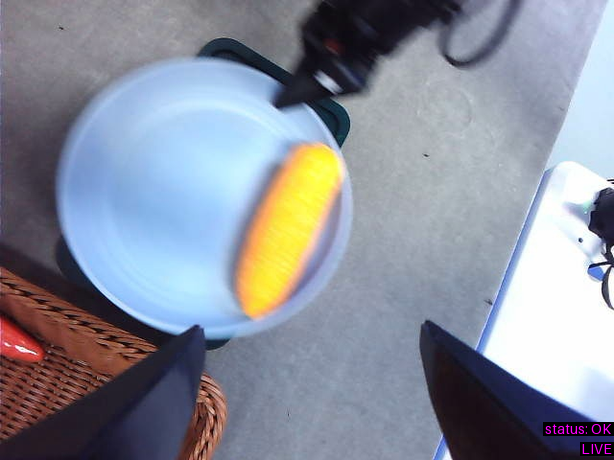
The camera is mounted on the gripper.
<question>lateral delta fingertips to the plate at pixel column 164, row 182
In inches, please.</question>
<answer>left 5.0</answer>
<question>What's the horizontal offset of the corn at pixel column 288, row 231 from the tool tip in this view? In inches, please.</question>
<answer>left 0.9</answer>
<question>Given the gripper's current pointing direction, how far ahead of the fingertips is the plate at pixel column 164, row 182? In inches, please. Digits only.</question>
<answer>9.9</answer>
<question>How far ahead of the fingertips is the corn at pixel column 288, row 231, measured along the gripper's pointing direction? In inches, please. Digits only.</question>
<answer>8.9</answer>
